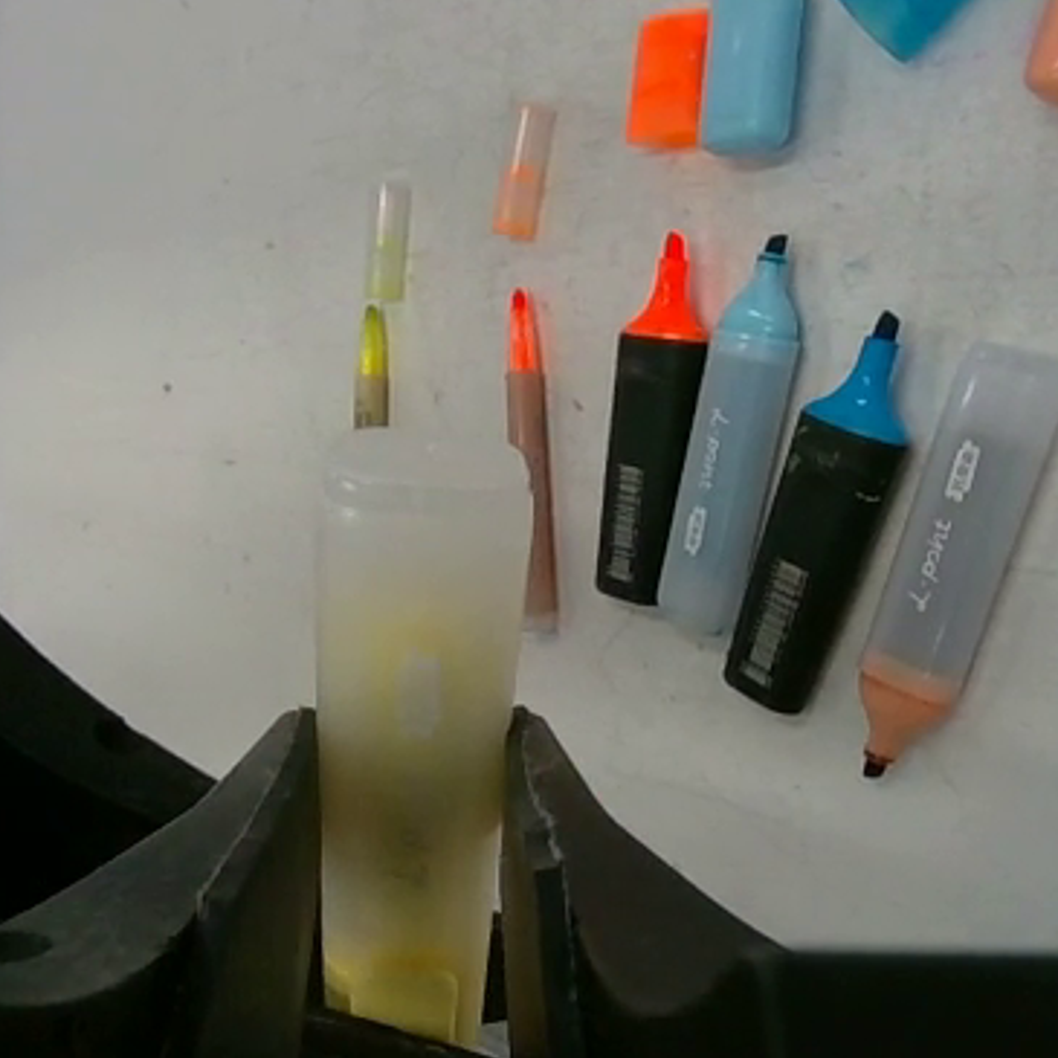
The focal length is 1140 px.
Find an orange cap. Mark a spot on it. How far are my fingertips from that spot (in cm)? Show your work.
Where the fingertips would meet: at (416, 743), depth ≈ 14.9 cm
Orange cap: at (673, 42), depth ≈ 29.4 cm
Ahead = object depth - fingertip depth = 29.4 - 14.9 = 14.5 cm
Right of the fingertips ≈ 6.1 cm
Down from the fingertips ≈ -16.6 cm
Total distance = √(ahead² + right² + down²) = √(14.5² + 6.1² + (-16.6)²) = 22.9 cm
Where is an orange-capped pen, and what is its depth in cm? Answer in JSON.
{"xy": [526, 381], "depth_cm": 35.0}
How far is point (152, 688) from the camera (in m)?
0.578
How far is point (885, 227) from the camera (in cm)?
26.7
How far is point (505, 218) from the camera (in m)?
0.350
